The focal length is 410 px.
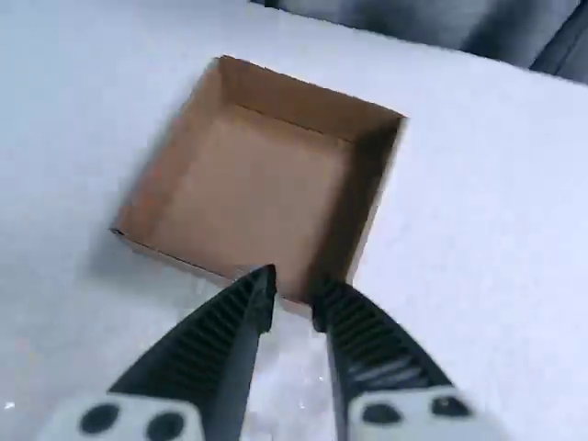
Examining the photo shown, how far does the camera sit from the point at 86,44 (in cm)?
38.8

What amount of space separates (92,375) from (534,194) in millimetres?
366

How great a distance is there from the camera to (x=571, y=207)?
1.140ft

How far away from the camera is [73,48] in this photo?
38.5 cm

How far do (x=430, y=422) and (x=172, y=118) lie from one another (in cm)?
34.3

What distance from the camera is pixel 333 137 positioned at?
363 millimetres

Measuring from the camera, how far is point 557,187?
354 mm

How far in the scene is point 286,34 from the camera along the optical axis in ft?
1.334

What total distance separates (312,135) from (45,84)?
0.242 m

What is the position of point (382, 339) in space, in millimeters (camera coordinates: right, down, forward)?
(19, 28, 98)

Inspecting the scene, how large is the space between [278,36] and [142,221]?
227mm

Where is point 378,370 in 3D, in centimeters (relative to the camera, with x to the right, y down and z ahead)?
(1.6, 3.2, 8.9)

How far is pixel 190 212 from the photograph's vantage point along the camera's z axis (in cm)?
32.8

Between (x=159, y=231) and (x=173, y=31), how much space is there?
206 millimetres

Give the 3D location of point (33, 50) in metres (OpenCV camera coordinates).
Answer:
(-0.249, -0.157, 0.381)

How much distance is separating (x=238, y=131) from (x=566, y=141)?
11.55 inches

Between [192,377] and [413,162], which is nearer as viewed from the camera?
[192,377]

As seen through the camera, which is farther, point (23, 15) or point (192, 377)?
point (23, 15)

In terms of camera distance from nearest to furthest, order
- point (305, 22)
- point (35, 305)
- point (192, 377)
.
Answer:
point (192, 377), point (35, 305), point (305, 22)

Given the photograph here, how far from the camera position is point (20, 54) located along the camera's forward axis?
37.9 centimetres

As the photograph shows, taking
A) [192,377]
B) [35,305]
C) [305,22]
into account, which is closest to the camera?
[192,377]

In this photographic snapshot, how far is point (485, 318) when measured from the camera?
307 mm
